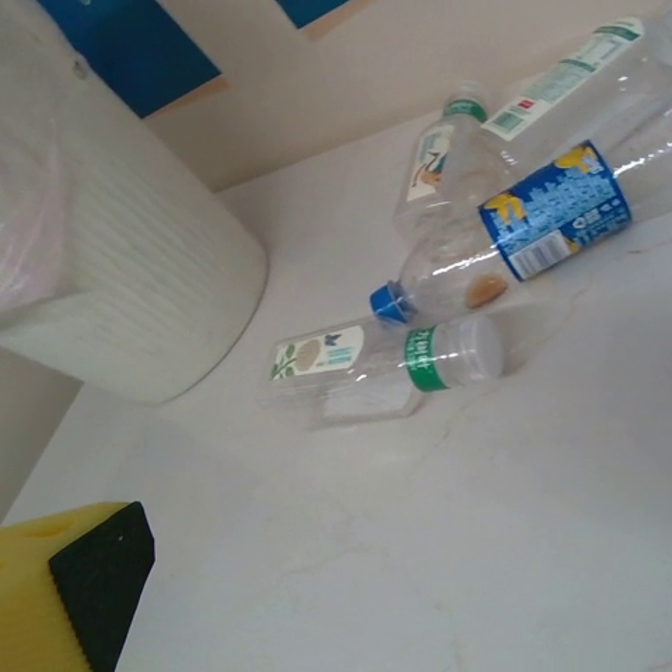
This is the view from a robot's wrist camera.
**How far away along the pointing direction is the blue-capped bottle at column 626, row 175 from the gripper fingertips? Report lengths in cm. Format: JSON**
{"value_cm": 25.5}

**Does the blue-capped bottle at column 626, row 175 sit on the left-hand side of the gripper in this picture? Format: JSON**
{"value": false}

